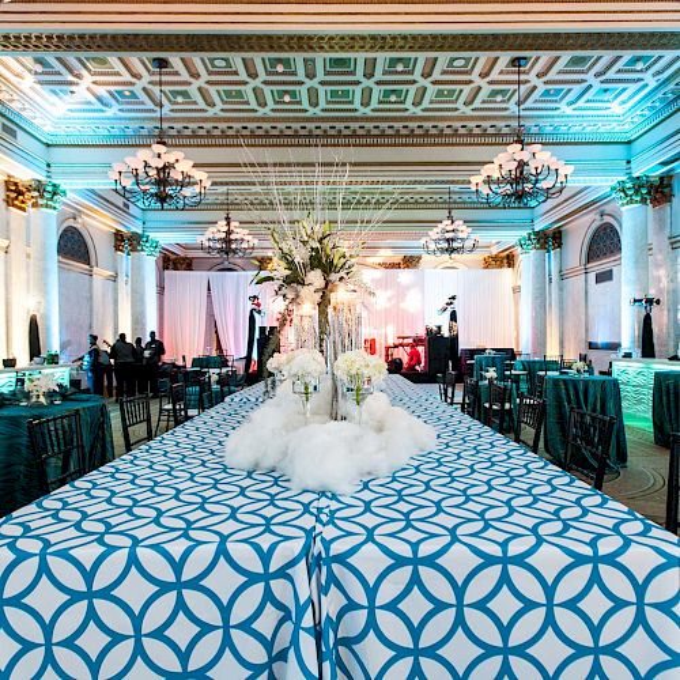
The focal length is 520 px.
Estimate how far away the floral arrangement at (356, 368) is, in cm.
226.2
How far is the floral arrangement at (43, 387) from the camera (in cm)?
423.8
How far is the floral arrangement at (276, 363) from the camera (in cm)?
270.1
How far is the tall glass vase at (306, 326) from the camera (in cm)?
282.3
